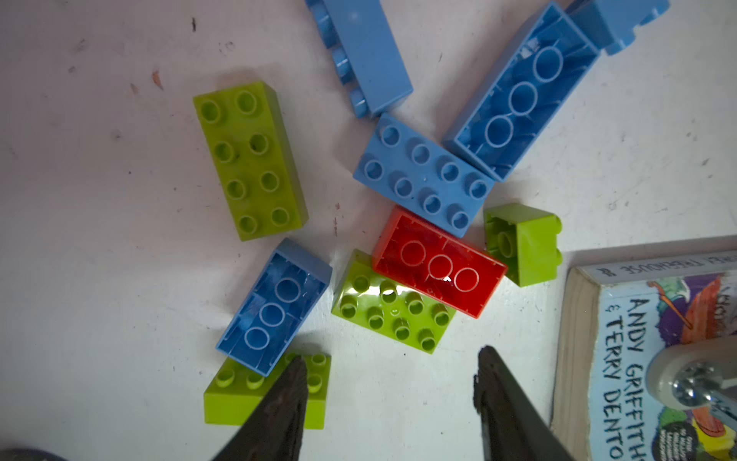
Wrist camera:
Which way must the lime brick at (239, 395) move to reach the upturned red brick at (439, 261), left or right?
right
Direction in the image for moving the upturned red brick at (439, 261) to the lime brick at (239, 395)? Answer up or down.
down
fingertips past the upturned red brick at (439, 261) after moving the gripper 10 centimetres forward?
yes
